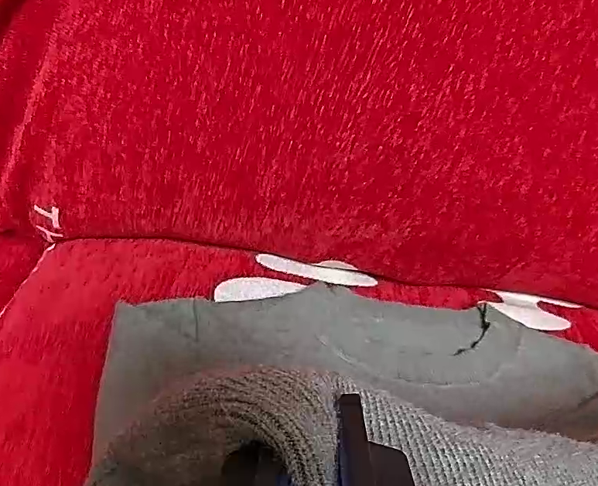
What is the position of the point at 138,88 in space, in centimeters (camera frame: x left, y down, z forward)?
(10.5, -10.3, 29.2)

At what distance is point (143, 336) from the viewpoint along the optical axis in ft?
0.949

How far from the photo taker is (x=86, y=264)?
0.364 metres

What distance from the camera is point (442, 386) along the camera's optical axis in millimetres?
308

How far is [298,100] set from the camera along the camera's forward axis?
11.43 inches

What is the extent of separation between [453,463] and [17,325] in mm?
309

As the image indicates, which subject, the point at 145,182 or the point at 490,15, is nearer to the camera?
the point at 490,15

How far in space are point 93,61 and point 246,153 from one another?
12.6 cm

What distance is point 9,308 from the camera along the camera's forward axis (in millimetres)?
321

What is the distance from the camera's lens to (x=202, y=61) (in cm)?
28.2

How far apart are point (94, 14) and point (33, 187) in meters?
0.152

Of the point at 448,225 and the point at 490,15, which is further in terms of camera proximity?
the point at 448,225

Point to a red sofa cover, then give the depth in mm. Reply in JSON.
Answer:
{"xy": [313, 67], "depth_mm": 281}

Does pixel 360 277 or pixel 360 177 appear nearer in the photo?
pixel 360 177

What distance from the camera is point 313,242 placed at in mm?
365

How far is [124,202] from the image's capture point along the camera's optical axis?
1.124 feet

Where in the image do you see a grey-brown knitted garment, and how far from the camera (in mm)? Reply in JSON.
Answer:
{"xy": [507, 485], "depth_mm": 116}

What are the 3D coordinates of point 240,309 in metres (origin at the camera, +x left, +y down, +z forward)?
(0.041, 0.046, 0.329)

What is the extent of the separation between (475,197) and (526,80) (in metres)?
0.092
